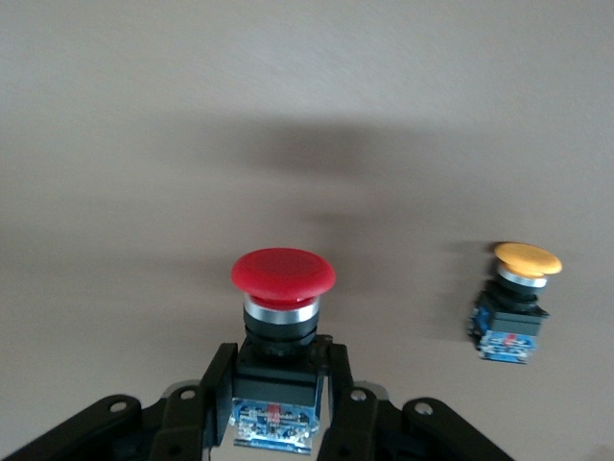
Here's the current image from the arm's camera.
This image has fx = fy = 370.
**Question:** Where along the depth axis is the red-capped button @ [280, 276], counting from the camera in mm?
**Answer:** 134

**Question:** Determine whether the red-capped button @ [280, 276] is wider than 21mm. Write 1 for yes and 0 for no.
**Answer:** 1

